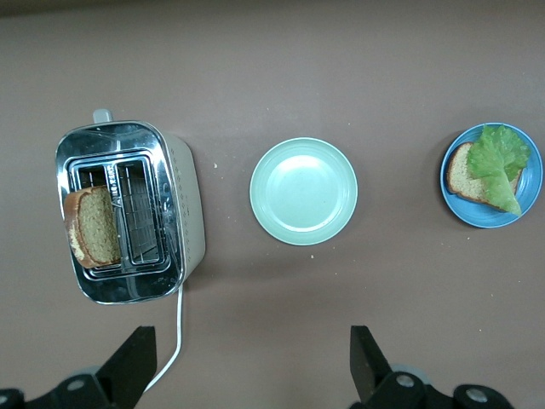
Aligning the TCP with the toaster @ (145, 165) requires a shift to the left.
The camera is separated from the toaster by 43.5 centimeters.
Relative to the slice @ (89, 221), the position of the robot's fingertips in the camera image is lower.
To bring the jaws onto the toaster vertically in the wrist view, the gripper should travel 9.4 centimeters up.
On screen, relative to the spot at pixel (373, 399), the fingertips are higher.
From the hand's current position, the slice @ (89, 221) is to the left.
